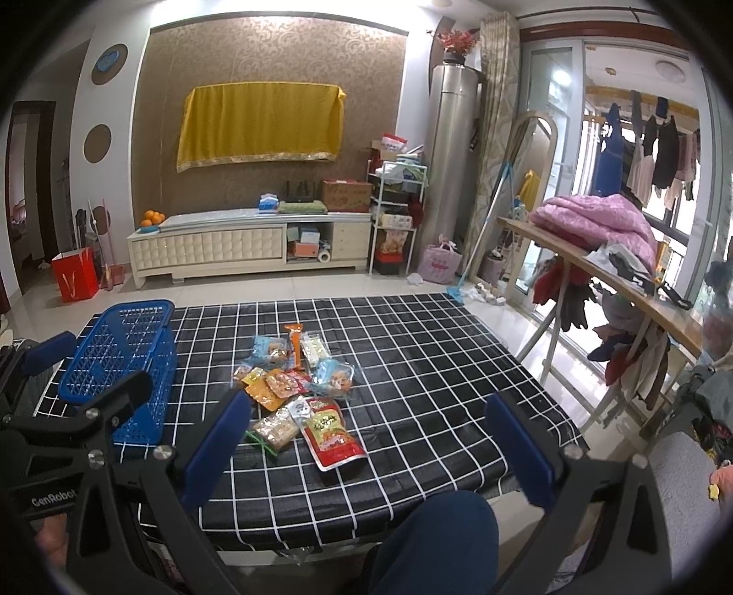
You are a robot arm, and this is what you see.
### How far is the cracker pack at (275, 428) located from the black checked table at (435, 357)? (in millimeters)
approximately 377 mm

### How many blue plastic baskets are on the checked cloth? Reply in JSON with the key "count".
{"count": 1}

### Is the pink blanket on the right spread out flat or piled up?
Piled up

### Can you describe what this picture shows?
A living room seen from behind a gripper setup, with packaged snacks and a blue basket on a black-and-white grid cloth, a cream cabinet along the back wall, and laundry hanging by the windows on the right.

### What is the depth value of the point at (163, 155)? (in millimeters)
approximately 1409 mm

